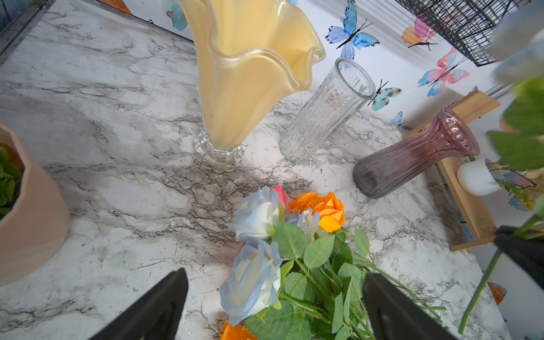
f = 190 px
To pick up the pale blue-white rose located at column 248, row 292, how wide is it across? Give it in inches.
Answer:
The pale blue-white rose located at column 248, row 292 is roughly 2.1 in across.
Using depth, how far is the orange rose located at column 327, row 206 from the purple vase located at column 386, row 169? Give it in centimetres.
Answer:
The direct distance between the orange rose located at column 327, row 206 and the purple vase located at column 386, row 169 works out to 20.5 cm.
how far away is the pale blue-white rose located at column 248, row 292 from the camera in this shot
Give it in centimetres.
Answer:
Relative to the camera, the pale blue-white rose located at column 248, row 292 sits at a depth of 17.5 cm.
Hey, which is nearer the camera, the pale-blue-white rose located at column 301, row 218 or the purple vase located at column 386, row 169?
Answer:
In this photo, of the pale-blue-white rose located at column 301, row 218 and the purple vase located at column 386, row 169, the one closer to the camera is the pale-blue-white rose.
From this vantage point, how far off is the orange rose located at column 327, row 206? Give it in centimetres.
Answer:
The orange rose located at column 327, row 206 is at a depth of 29.1 cm.
